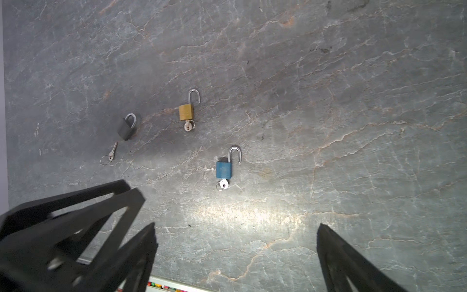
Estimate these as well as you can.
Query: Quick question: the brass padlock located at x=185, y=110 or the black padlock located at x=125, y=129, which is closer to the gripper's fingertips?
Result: the brass padlock
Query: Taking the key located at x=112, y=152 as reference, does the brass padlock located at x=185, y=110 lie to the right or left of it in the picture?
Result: right
